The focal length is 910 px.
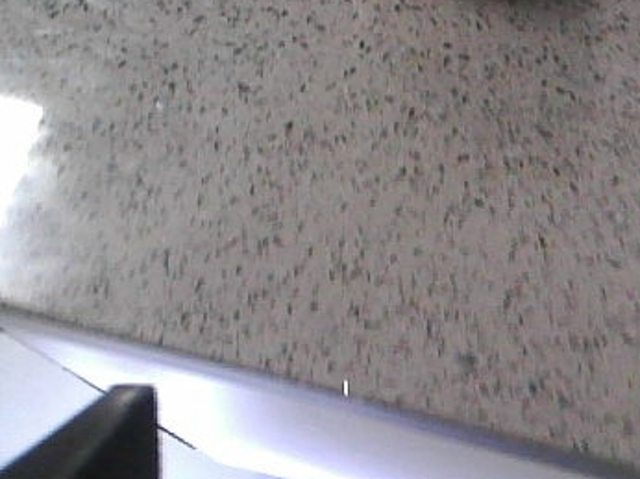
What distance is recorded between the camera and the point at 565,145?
0.938ft

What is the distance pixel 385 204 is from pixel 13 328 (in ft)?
0.382

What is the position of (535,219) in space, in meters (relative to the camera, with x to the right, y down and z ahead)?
(0.067, -0.006, 0.278)

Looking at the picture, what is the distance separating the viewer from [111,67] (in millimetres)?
299

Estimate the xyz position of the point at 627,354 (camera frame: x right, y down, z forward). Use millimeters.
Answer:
(91, 34, 264)

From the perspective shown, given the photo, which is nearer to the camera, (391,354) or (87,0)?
(391,354)

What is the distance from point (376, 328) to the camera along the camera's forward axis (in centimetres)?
26.8

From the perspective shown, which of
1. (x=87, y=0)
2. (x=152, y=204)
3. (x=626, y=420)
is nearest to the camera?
(x=626, y=420)

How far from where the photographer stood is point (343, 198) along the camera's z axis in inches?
11.09

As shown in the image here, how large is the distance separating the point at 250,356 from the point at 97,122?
0.088 m

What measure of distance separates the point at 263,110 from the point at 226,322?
7.0 cm

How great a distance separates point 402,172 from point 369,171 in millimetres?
10

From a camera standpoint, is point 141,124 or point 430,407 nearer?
point 430,407

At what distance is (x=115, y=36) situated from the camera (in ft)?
0.992

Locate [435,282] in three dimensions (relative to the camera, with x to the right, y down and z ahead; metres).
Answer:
(0.035, 0.013, 0.272)

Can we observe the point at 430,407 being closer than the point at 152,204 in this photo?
Yes

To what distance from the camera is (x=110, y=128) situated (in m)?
0.291

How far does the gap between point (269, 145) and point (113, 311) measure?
0.223ft

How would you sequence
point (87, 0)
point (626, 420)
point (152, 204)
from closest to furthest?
point (626, 420) < point (152, 204) < point (87, 0)

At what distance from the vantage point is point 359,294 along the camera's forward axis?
0.271 m

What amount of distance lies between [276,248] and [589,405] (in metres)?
0.103

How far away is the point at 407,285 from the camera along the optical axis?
0.892ft

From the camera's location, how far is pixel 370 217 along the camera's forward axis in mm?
279
